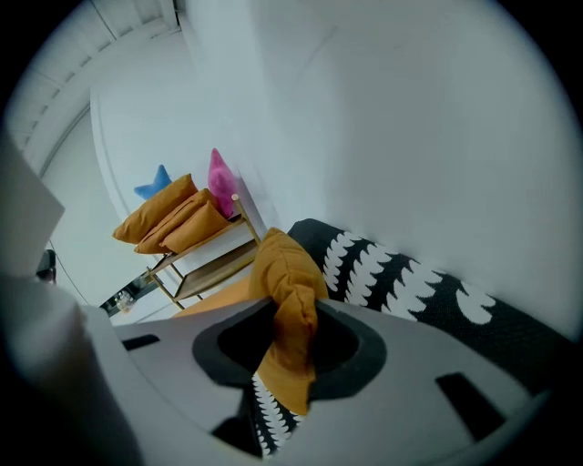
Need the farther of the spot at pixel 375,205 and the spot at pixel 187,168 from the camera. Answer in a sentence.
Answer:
Of the pair the spot at pixel 375,205 and the spot at pixel 187,168, the one farther out is the spot at pixel 187,168.
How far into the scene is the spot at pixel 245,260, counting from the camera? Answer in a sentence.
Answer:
The spot at pixel 245,260 sits 78.2 centimetres from the camera.
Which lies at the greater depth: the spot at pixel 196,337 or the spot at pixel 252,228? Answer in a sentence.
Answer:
Measured from the camera, the farther of the spot at pixel 196,337 and the spot at pixel 252,228 is the spot at pixel 252,228.
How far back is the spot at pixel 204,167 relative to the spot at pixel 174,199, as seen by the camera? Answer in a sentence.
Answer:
From the viewpoint, the spot at pixel 204,167 is farther than the spot at pixel 174,199 by approximately 21.0 centimetres.
